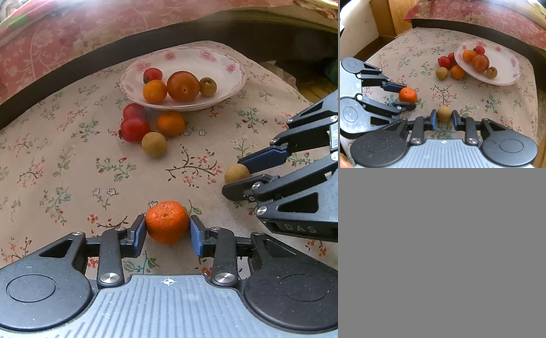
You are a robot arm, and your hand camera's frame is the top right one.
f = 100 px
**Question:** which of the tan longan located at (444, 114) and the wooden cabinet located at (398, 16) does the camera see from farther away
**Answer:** I'd go with the wooden cabinet.

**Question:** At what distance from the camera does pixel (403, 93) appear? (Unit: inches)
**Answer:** Around 6.5 inches.

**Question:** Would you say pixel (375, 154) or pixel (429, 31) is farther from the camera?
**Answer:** My answer is pixel (429, 31).

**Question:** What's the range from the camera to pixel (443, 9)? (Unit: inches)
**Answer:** It's roughly 12.9 inches from the lens.

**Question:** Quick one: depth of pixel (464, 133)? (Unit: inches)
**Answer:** Estimated at 5.9 inches.

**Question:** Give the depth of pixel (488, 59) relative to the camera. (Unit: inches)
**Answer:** Depth: 7.6 inches.

